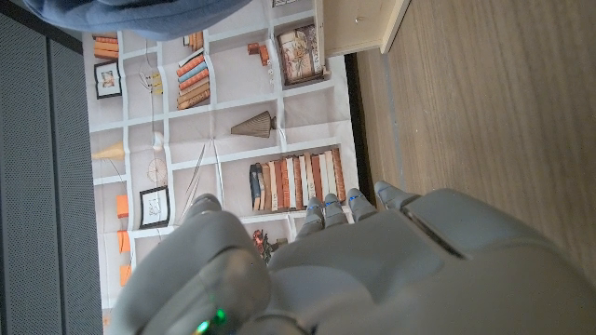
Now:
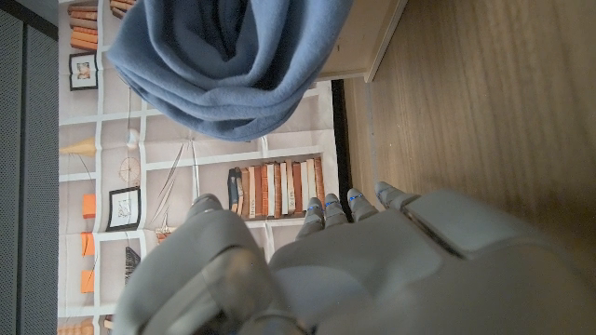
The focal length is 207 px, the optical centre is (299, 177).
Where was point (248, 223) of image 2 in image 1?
[271, 216]
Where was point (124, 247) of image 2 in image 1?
[157, 243]
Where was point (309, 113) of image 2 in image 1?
[325, 105]
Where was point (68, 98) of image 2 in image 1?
[95, 106]
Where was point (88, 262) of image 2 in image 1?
[126, 258]
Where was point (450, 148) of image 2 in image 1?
[486, 129]
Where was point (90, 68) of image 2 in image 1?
[114, 76]
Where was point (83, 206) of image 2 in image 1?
[117, 206]
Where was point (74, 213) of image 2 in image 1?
[109, 213]
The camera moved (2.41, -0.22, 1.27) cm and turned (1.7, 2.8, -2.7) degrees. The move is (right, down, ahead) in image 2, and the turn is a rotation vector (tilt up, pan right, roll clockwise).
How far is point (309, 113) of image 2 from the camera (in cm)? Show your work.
Match in image 1: (325, 105)
Lens distortion: small
With the camera's turn undone = (325, 105) rotated by (-1.7, -2.8, 2.7) degrees = (318, 113)
Disparity in x = 318 - 309 = 9 px, too small to triangulate
Estimated depth ≈ 55.7 cm
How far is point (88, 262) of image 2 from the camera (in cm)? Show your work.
Match in image 1: (126, 258)
Lens distortion: small, but non-square pixels can throw off triangulation
Estimated depth ≈ 57.4 cm
